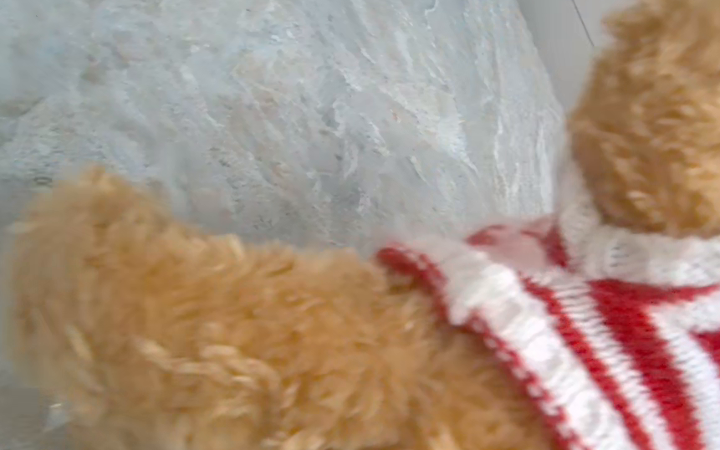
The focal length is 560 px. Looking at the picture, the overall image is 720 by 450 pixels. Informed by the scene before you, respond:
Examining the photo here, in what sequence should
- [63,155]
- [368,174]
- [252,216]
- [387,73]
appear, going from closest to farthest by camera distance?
[63,155] → [252,216] → [368,174] → [387,73]

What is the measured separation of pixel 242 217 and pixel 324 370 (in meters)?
0.209

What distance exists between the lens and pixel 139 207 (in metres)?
0.135

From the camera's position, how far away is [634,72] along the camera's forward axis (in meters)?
0.108

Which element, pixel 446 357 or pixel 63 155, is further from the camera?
pixel 63 155

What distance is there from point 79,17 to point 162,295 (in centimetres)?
23.7

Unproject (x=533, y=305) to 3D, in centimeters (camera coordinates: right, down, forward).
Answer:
(3.5, 1.6, 10.8)

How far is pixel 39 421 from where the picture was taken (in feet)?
0.676

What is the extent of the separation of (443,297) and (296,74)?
12.11 inches

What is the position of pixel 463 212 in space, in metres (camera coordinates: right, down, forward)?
(0.084, -0.006, 0.456)

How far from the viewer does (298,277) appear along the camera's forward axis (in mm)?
122

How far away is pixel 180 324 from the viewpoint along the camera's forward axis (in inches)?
4.57

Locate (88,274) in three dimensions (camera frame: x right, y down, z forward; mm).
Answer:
(-56, 11, 122)

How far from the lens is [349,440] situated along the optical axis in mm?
109

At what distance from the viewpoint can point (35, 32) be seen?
29.0 cm

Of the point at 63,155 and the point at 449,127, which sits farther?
the point at 449,127

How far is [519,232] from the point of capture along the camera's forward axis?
136 millimetres

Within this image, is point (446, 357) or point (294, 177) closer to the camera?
point (446, 357)

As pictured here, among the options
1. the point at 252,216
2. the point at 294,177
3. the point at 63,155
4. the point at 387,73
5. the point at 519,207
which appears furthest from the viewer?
the point at 519,207

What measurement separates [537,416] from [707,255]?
0.047 m

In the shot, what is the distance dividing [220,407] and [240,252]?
0.105 feet

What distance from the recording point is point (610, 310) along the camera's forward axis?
111mm

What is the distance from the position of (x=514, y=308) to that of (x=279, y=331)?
4.7cm
